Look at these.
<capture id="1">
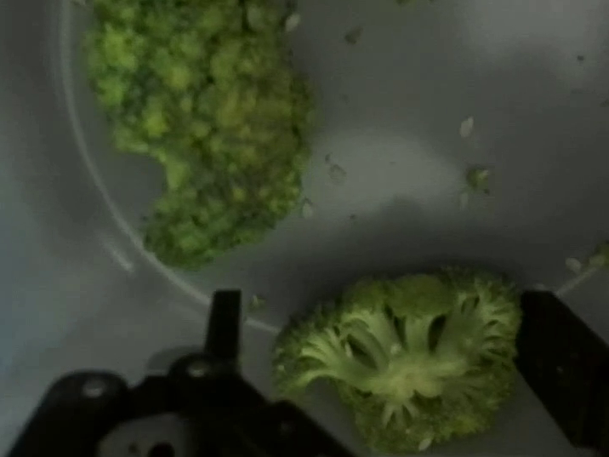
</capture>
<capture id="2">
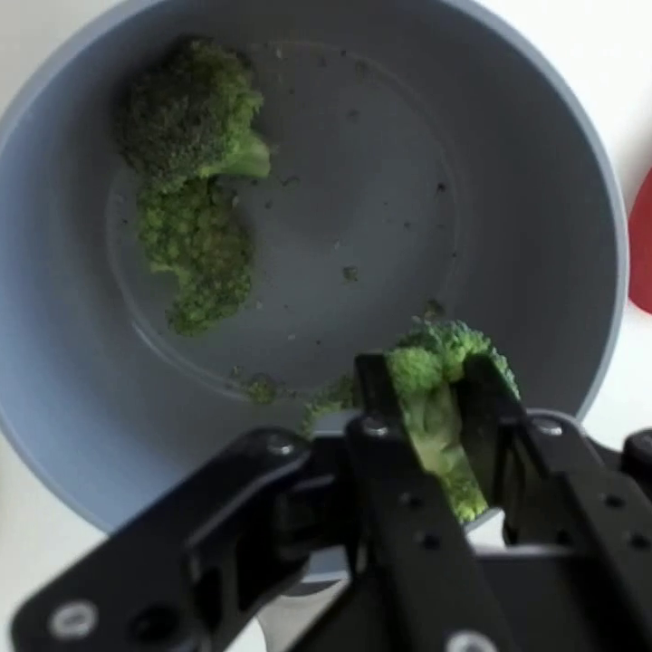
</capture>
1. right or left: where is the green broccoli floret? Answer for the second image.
left
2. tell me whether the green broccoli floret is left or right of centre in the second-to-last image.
right
